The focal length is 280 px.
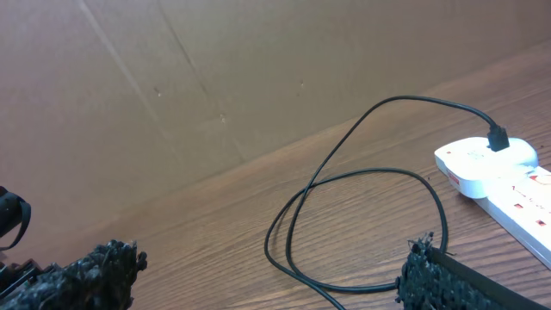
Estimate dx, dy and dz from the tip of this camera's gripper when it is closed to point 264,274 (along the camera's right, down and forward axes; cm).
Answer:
(-1.0, 11.5, 25.1)

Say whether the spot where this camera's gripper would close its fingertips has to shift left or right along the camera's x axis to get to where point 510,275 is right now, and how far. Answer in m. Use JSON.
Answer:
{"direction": "right", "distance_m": 0.196}

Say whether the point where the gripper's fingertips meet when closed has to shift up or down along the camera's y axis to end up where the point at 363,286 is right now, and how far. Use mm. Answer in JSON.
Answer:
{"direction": "down", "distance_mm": 97}

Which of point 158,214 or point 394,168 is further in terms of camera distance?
point 158,214

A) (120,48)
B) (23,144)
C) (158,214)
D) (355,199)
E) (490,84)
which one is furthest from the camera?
(23,144)

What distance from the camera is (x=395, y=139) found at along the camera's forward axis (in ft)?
1.535

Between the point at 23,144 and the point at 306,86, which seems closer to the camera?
the point at 306,86

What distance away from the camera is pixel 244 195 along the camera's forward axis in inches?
21.09

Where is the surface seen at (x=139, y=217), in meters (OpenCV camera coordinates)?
(-0.320, 0.153, 0.669)

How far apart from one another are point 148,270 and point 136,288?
0.032m

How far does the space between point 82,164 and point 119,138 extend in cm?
13.7

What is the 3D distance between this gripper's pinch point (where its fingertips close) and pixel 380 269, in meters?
0.234

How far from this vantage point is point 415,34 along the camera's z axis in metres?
0.538

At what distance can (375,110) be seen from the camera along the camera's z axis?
0.596 m

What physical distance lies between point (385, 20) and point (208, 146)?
1.498ft

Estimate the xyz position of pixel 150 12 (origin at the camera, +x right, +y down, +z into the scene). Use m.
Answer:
(-0.240, -0.277, 0.543)

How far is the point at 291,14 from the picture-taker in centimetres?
53.2

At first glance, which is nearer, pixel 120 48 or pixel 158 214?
pixel 120 48

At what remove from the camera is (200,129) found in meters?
0.644

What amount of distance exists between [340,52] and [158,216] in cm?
52.6

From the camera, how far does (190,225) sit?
529 mm

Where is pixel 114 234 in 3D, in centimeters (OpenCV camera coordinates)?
(-37.2, 18.9, 64.9)

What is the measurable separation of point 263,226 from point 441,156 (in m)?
0.262

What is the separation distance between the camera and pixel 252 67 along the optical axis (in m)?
0.579

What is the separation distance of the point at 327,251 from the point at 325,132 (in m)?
0.329

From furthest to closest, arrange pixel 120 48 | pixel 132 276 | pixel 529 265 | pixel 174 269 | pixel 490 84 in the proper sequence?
pixel 120 48 > pixel 490 84 > pixel 174 269 > pixel 529 265 > pixel 132 276

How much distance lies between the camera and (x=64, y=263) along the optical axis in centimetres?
63.5
